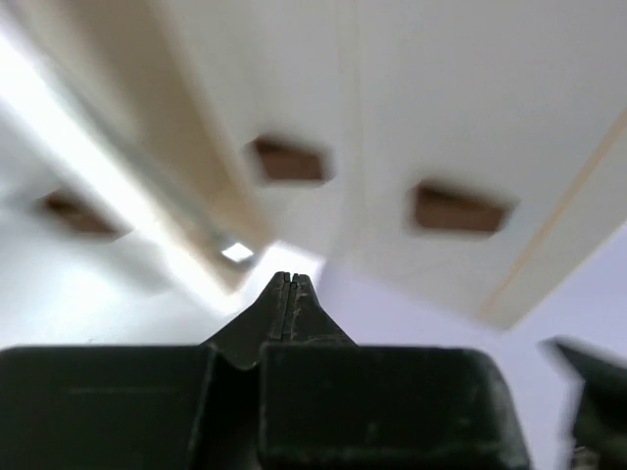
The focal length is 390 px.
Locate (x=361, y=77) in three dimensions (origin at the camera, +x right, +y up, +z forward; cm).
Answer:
(1.9, 5.5, 13.0)

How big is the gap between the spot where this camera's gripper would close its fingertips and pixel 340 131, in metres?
0.063

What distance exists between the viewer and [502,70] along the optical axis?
0.105 metres

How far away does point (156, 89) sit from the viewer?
23.9 centimetres

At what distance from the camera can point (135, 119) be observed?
23.4 cm

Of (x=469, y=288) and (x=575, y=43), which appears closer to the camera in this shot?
(x=575, y=43)

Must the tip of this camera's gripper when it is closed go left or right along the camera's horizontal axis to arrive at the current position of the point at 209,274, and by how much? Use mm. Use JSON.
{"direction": "left", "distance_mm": 56}

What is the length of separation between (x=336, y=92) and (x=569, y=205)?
0.296ft

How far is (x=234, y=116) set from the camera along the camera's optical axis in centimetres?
17.9

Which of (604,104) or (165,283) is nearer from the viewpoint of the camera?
(604,104)

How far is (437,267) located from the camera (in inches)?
8.18

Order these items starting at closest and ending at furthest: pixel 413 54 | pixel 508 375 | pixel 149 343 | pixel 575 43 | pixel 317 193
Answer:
pixel 575 43, pixel 413 54, pixel 317 193, pixel 149 343, pixel 508 375

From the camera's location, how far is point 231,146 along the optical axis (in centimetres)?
20.2

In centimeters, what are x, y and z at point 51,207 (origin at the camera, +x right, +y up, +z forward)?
(-12.9, 1.6, 19.3)

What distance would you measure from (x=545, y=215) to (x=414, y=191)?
4.8cm

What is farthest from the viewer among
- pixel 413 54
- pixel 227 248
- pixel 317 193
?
pixel 227 248

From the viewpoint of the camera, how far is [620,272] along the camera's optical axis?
0.573 meters

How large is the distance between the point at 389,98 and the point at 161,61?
16.8 centimetres

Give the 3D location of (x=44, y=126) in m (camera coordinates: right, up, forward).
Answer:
(-0.085, 0.036, 0.124)

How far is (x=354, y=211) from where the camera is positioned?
0.656 ft

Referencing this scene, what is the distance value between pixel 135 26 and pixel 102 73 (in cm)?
3.3

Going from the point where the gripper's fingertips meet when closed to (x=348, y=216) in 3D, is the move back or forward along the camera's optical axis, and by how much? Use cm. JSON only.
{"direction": "forward", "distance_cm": 5.8}

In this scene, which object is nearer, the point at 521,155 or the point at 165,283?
the point at 521,155

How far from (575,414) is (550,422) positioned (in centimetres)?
40.2

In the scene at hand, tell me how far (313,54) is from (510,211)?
93mm

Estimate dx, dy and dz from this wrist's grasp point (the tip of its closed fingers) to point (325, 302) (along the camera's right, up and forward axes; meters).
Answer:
(0.043, -0.105, 0.592)

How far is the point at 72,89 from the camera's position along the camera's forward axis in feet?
0.642
